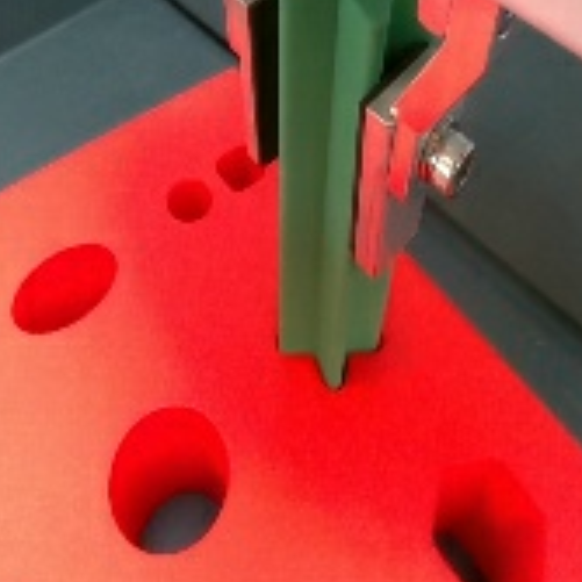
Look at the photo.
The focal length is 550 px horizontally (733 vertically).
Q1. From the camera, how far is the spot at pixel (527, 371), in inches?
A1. 9.8in

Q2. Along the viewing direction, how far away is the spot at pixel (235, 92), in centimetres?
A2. 25.1cm

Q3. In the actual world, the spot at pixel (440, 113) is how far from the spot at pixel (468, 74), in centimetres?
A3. 1.0cm

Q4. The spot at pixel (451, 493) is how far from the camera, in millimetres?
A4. 174mm

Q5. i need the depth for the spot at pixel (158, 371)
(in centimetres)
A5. 17.8cm

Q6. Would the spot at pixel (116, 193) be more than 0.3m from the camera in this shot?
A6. No

